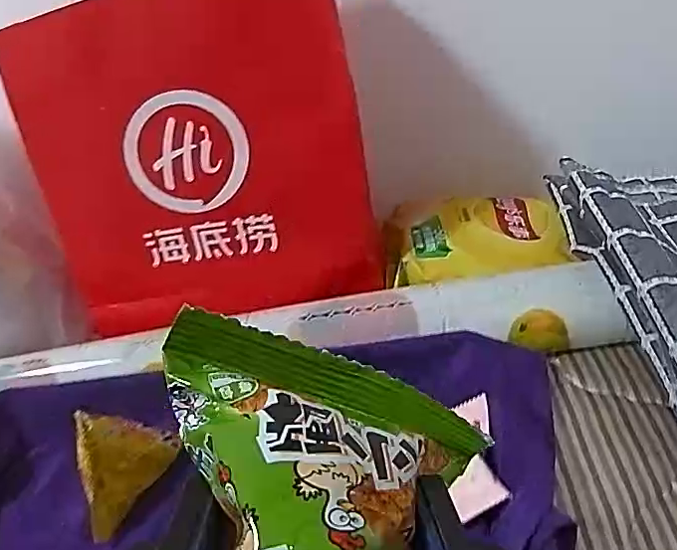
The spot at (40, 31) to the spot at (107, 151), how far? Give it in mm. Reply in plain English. Looks like 95 millimetres.
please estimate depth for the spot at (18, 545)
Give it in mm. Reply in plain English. It's about 297 millimetres away.
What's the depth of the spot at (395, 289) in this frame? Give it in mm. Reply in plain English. 402 millimetres.
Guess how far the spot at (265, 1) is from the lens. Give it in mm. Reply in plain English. The camera is 330 millimetres from the spot at (265, 1).
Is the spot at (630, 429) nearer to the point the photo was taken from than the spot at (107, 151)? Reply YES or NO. YES
